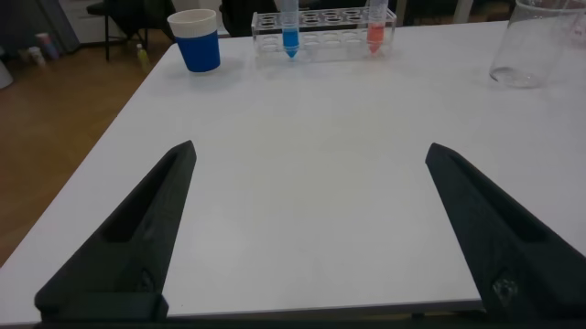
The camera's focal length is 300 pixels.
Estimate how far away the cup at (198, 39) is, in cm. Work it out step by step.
Actual size: about 6.4 cm
Edge pixels: (177, 42), (217, 38)
Size in pixels = sqrt((217 - 177)^2 + (42 - 38)^2) = 40 px
Distance from the camera = focal length * actual size / size in pixels = 300 * 6.4 / 40 = 48.0 cm
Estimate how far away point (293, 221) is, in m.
0.274
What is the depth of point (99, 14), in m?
2.199
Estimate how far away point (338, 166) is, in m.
0.324
